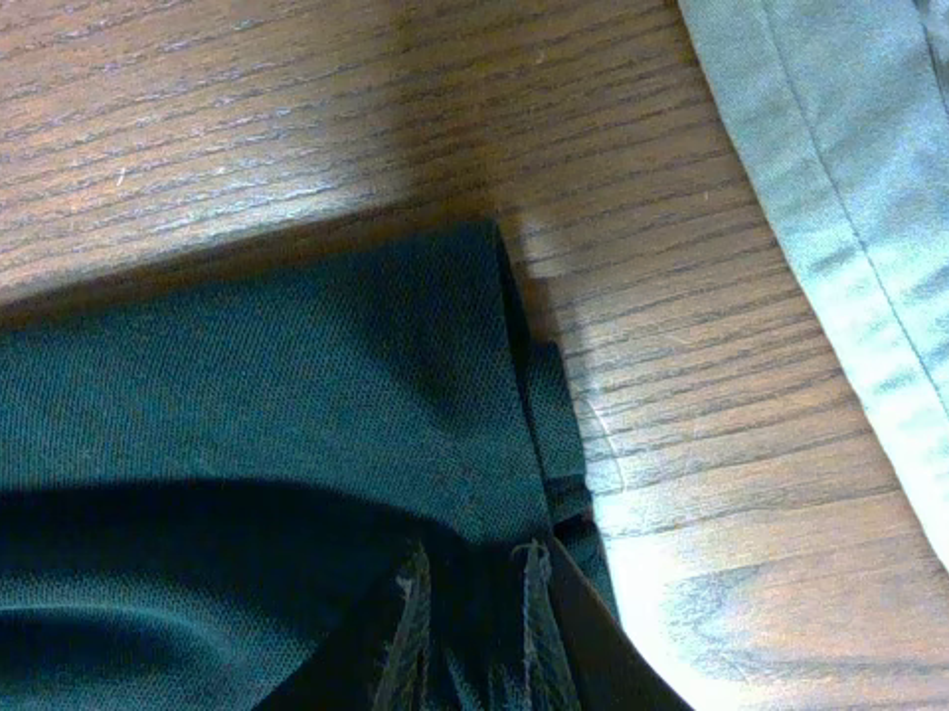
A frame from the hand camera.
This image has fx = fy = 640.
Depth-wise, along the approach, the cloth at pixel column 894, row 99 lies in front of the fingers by 5 centimetres.
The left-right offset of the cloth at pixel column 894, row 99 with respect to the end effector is 7 centimetres to the right.
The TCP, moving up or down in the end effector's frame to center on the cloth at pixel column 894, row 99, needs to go 7 centimetres up.
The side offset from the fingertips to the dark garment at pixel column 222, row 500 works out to 6 centimetres to the left.
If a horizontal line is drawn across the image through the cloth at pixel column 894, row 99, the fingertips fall below it.
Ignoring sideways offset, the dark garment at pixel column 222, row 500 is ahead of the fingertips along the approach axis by 4 centimetres.
